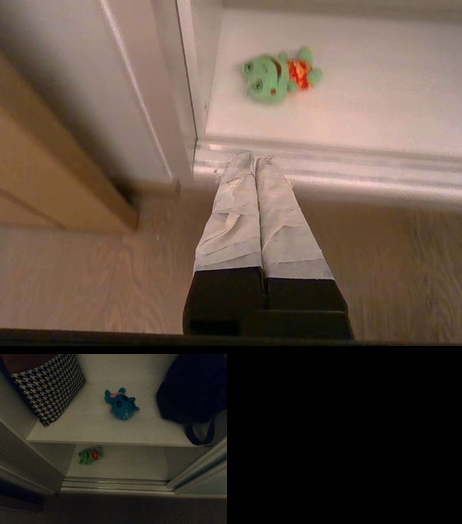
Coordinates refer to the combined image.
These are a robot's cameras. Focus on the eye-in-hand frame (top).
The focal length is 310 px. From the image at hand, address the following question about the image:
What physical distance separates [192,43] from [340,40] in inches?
20.50

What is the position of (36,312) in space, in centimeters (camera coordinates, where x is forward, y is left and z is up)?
(61.7, 39.8, -28.4)

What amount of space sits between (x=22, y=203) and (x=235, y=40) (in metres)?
0.626

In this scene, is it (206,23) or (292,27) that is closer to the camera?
(206,23)

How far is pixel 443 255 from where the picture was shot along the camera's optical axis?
69.1 centimetres

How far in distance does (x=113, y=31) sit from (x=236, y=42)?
1.809 feet

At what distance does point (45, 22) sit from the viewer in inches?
12.35

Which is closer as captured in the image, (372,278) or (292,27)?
(372,278)

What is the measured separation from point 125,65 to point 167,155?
0.237 meters

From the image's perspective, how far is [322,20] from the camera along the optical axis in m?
0.860

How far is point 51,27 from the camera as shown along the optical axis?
31.9cm

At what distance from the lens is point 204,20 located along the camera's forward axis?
1.792 ft

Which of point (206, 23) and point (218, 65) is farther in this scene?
point (218, 65)

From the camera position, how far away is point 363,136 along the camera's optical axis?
72.0 centimetres

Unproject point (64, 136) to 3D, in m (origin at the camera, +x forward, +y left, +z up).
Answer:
(0.370, 0.201, 0.044)

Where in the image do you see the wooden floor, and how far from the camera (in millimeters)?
(33, 273), 646 millimeters

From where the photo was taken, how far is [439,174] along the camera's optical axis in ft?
2.280

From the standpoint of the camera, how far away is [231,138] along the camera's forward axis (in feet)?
2.339
